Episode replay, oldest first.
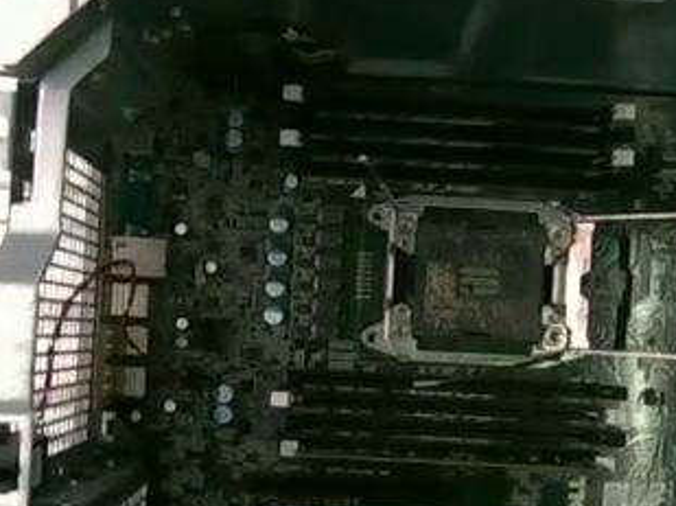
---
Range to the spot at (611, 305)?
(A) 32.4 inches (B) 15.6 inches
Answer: B
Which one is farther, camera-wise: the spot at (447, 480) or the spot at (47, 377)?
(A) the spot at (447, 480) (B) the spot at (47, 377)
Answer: A
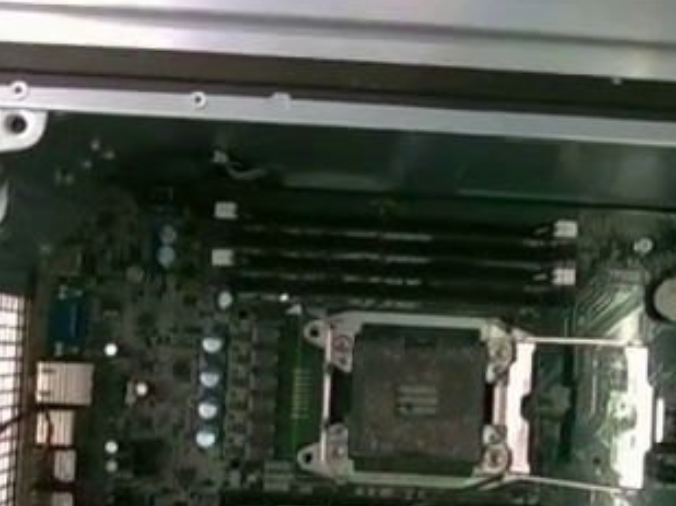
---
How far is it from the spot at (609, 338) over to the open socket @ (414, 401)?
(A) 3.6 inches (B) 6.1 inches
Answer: A
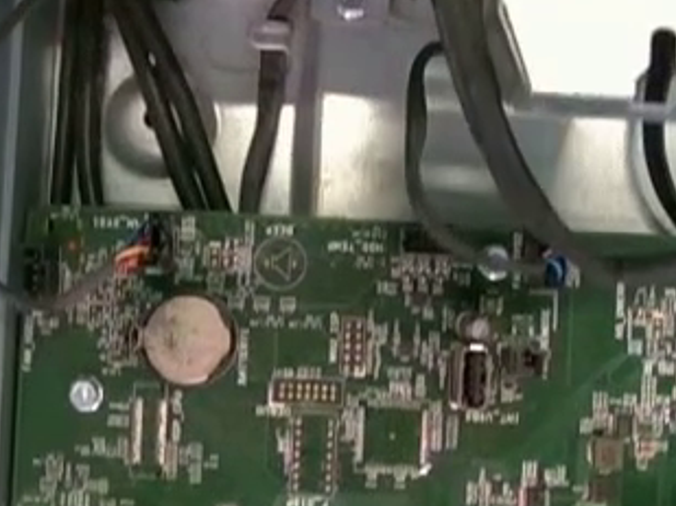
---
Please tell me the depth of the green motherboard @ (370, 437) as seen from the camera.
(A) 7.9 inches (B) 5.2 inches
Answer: A
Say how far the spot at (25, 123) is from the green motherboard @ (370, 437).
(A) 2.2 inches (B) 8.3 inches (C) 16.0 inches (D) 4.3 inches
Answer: D
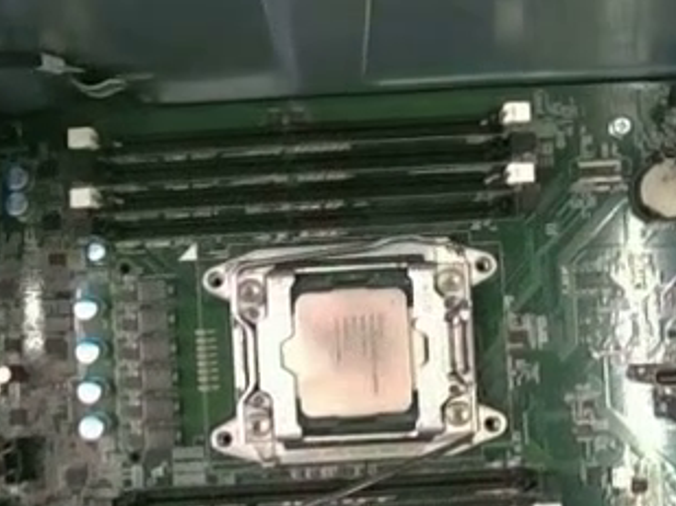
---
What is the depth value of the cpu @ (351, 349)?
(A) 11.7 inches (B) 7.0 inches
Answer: A
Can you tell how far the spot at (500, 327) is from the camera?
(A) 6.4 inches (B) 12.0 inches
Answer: B
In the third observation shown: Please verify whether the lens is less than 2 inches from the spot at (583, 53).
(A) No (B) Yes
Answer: A
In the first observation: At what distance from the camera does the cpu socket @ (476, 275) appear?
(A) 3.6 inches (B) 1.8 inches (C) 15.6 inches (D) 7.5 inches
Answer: C
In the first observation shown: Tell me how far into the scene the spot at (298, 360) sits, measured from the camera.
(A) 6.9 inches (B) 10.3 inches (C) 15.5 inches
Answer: C
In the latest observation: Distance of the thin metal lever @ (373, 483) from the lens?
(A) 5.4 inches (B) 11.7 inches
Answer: B
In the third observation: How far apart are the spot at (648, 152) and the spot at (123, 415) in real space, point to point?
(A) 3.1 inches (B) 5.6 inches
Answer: B
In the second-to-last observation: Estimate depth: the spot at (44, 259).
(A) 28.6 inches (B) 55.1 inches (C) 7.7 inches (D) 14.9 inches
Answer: C
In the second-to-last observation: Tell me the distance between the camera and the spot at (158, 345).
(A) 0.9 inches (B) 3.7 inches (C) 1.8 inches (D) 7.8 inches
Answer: D
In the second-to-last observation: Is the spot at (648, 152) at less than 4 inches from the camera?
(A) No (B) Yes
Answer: A
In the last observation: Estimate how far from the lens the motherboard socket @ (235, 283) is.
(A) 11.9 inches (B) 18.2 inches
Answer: A
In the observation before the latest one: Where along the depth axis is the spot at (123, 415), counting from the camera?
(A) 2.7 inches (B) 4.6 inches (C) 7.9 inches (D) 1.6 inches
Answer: C
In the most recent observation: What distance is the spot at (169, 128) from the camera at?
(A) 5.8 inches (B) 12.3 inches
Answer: B
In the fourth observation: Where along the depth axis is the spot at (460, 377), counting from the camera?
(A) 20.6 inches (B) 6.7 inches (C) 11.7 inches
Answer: C
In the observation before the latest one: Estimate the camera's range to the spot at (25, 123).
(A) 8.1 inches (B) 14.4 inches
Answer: A
